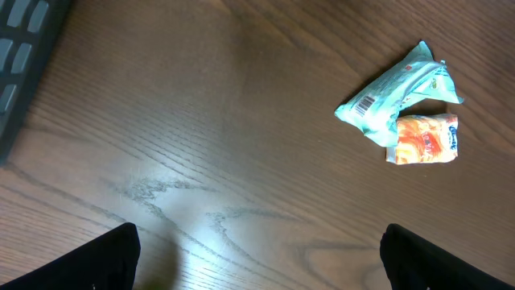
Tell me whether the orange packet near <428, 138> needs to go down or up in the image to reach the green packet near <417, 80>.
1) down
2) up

2)

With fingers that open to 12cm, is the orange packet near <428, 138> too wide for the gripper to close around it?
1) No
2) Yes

1)

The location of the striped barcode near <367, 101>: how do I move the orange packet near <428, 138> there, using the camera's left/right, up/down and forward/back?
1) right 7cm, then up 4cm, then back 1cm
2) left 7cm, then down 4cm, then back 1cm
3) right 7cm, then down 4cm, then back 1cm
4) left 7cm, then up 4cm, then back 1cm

4)

